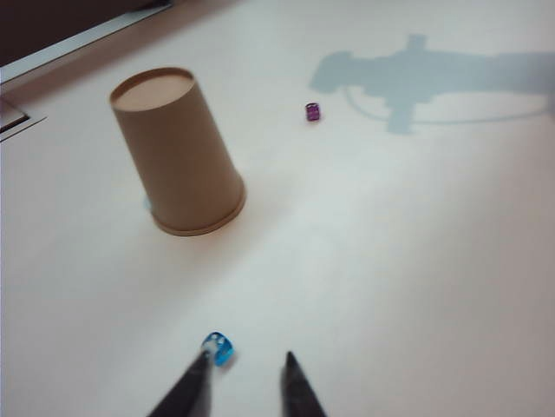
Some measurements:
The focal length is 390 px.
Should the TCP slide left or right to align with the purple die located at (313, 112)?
right

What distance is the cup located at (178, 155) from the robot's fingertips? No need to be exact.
17 centimetres

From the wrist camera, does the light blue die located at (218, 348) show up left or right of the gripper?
left

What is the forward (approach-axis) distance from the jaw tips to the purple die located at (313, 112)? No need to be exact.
28 centimetres

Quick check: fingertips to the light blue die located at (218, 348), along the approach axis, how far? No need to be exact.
8 centimetres

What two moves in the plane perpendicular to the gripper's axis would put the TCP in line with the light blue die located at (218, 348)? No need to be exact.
3 centimetres left, 8 centimetres down

